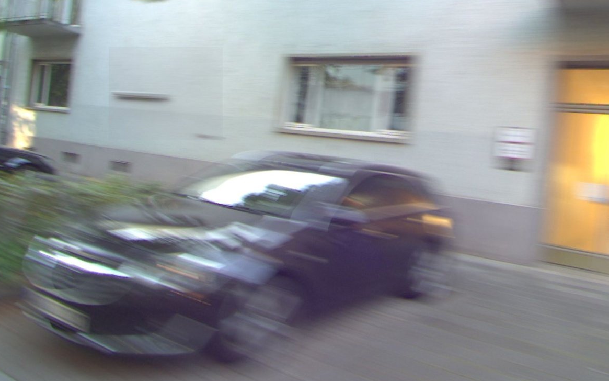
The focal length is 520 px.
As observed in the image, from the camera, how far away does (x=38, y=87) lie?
1759 centimetres

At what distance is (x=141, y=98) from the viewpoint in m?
16.1

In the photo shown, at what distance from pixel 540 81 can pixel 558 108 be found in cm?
53

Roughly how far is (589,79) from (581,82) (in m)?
0.24

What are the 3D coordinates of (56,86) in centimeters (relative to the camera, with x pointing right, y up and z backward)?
(-837, 344, -1890)

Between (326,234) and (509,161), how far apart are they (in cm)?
480

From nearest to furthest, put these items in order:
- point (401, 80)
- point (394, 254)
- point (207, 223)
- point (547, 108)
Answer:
point (207, 223)
point (394, 254)
point (547, 108)
point (401, 80)

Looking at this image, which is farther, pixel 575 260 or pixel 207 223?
pixel 575 260

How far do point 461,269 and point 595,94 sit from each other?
23.2ft

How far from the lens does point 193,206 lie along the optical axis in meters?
4.20

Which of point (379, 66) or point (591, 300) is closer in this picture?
point (591, 300)

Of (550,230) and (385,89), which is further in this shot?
(385,89)

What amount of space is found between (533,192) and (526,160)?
1.63 feet

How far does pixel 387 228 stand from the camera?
483cm

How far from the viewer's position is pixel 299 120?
13004 millimetres

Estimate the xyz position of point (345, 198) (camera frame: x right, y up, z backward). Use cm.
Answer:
(52, -9, -625)

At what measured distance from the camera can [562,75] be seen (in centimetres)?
765

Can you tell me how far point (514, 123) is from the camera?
7820 millimetres

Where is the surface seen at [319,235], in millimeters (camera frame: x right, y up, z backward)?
(137, -347, -4171)

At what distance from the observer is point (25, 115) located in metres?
17.5

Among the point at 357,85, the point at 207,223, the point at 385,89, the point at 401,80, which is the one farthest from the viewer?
the point at 401,80

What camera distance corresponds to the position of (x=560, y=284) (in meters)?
6.54

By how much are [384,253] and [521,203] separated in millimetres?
3830
